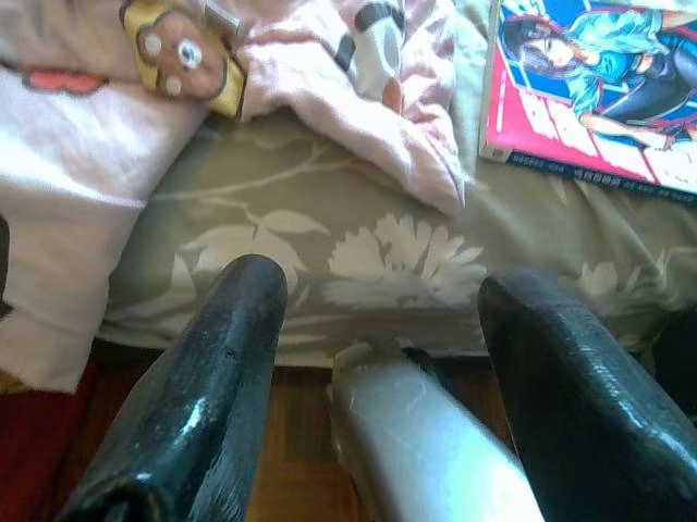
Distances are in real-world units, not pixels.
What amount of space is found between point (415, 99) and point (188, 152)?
13.9 centimetres

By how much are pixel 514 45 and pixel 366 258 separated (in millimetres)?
180

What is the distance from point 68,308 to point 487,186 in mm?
256

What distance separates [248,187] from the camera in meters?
0.27

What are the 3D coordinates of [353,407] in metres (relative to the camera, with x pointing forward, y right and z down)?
(0.258, 0.000, 0.085)

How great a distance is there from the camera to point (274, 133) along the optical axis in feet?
0.88

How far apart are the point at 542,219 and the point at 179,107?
0.23 meters

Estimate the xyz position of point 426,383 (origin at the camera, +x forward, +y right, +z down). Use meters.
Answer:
(0.259, 0.042, 0.071)

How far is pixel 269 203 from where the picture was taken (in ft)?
0.88

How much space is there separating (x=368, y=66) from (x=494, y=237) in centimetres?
13.1

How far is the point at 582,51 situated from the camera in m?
0.31

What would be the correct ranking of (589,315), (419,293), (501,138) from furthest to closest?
1. (419,293)
2. (501,138)
3. (589,315)

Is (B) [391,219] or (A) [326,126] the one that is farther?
(B) [391,219]

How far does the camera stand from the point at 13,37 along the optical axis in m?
0.23

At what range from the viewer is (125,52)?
9.39 inches

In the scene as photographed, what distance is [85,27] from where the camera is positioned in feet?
0.78

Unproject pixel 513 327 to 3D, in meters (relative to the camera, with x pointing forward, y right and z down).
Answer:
(0.083, 0.030, 0.012)

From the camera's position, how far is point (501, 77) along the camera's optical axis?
289mm

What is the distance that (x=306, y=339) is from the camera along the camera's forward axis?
396 millimetres

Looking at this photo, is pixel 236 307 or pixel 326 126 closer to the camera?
pixel 236 307

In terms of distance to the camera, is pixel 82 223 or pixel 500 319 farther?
pixel 82 223

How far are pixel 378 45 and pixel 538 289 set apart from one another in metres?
0.21

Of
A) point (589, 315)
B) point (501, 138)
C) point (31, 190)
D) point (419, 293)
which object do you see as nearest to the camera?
point (589, 315)
